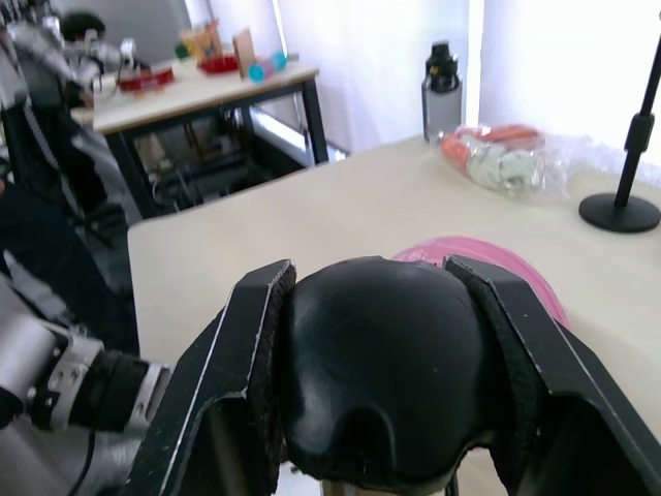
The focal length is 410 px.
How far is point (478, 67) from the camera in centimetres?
100.6

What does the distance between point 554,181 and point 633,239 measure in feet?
0.473

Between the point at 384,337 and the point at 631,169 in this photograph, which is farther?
the point at 631,169

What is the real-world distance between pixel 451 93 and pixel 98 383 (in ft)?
2.698

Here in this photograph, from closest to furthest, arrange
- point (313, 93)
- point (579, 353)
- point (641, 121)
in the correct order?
point (579, 353)
point (641, 121)
point (313, 93)

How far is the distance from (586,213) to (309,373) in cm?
66.4

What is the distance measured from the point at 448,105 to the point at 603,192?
364mm

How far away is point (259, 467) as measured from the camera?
0.062 meters

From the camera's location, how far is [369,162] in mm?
900

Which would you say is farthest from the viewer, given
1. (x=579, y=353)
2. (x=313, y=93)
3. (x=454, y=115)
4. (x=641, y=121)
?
(x=313, y=93)

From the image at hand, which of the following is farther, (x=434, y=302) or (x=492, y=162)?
(x=492, y=162)

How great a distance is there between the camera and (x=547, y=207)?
2.112 ft

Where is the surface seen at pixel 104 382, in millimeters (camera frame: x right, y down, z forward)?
(-179, 108, 311)

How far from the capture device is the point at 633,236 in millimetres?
559

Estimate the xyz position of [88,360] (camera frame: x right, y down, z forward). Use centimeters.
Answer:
(-19.4, 9.1, 31.4)

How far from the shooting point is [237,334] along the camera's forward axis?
0.066 metres

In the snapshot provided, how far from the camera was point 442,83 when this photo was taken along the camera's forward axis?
85.2 cm

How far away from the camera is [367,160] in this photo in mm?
913

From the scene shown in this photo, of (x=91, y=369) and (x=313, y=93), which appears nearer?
(x=91, y=369)

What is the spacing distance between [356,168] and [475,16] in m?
0.479

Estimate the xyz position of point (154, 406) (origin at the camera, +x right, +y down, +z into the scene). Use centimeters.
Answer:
(-14.5, 13.1, 32.1)

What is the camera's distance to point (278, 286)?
0.080 meters
